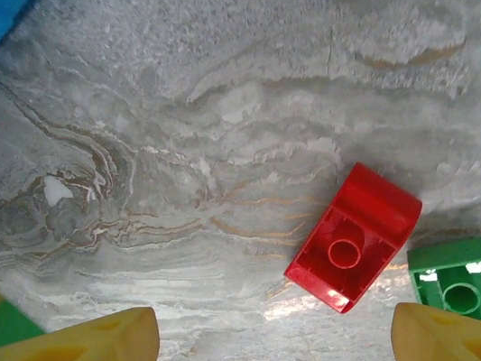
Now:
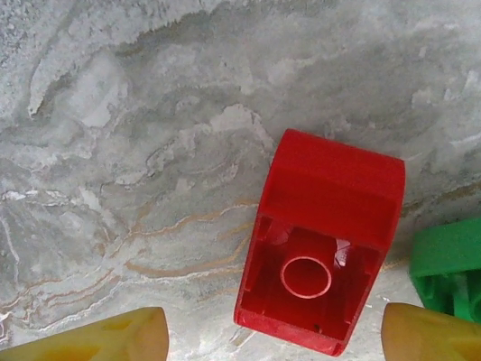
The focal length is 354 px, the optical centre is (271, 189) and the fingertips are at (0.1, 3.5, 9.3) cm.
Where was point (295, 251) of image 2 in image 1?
[343, 236]
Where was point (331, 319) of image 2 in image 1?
[349, 285]
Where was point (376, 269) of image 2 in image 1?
[389, 259]
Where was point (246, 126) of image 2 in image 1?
[330, 152]
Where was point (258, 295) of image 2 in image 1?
[308, 258]
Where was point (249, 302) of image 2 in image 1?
[302, 260]
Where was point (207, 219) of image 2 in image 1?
[281, 203]
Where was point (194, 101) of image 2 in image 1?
[302, 127]
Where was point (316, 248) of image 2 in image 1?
[356, 238]
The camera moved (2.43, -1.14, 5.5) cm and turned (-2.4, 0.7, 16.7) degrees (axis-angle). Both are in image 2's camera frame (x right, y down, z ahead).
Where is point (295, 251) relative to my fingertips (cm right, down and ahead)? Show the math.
Match in image 1: (343, 236)
Lens distortion: small
With the camera's turn undone = (343, 236) rotated by (2.4, -0.7, -16.7) degrees = (347, 199)
Parallax in x = 347 - 295 = 52 px
Pixels from centre = 347 - 271 = 76 px
Depth = (focal length * move right - pixels from centre * move ahead) / parallax = (354 * 2.43 - 76 * 5.5) / 52 = (860.22 - 418) / 52 = 442.22 / 52 = 8.5 cm
Right of the camera = (x - centre x) * depth / focal length = (295 - 271) * 8.5 / 354 = 0.6 cm
Down from the camera = (y - centre y) * depth / focal length = (251 - 189) * 8.5 / 354 = 1.5 cm
From the fingertips = (right, down, depth) - fingertips = (0.6, 1.5, 8.5) - (0.1, 3.5, 9.3) = (0.5, -2.0, -0.8) cm
If I closed now, would that point be between the fingertips? no
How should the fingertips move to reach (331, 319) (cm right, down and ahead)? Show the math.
Match in image 1: (349, 285)
Lens distortion: small
With the camera's turn undone = (349, 285) rotated by (2.4, -0.7, -16.7) degrees = (366, 244)
Parallax in y = 244 - 319 = -75 px
Pixels from centre = 244 - 189 = 55 px
Depth = (focal length * move down - pixels from centre * move ahead) / parallax = (354 * (-1.14) - 55 * 5.5) / (-75) = (-403.56 - 302.5) / (-75) = -706.06 / (-75) = 9.4 cm
Right of the camera = (x - centre x) * depth / focal length = (331 - 271) * 9.4 / 354 = 1.6 cm
Down from the camera = (y - centre y) * depth / focal length = (319 - 189) * 9.4 / 354 = 3.5 cm
From the fingertips = (right, down, depth) - fingertips = (1.6, 3.5, 9.4) - (0.1, 3.5, 9.3) = (1.5, 0.0, 0.1) cm
If I closed now, would that point be between the fingertips? yes
